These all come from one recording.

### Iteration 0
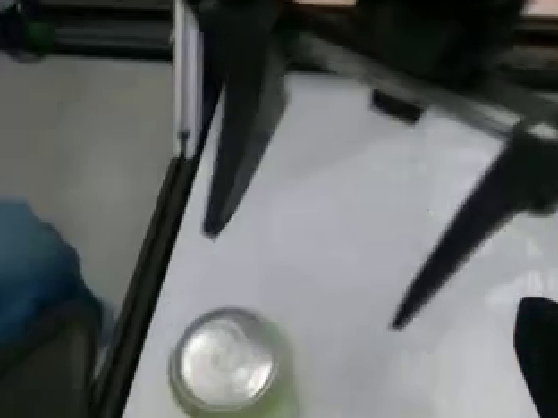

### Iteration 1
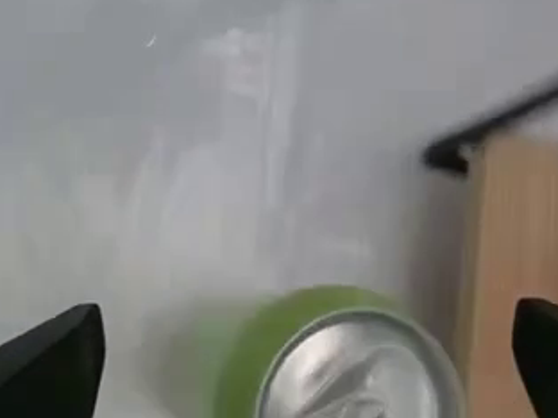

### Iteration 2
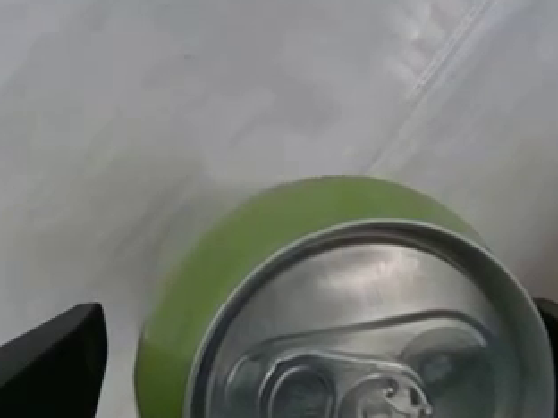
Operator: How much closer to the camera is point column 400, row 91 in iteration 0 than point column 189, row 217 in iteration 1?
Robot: 3.5 cm
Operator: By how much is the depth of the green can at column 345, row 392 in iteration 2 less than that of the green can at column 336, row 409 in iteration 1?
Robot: 5.6 cm
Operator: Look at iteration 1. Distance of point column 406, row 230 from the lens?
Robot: 28.7 cm
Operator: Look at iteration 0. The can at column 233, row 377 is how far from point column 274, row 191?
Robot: 22.0 cm
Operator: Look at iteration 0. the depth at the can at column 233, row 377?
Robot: 28.5 cm
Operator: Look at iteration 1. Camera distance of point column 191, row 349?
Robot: 24.5 cm
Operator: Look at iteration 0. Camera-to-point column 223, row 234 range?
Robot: 46.5 cm
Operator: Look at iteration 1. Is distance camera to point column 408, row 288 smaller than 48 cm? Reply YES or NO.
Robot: YES
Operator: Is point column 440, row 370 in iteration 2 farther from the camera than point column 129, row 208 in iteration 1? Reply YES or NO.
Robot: NO
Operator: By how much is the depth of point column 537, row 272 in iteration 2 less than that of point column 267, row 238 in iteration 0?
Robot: 23.4 cm
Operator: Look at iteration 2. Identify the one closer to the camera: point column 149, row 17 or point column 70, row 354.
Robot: point column 70, row 354
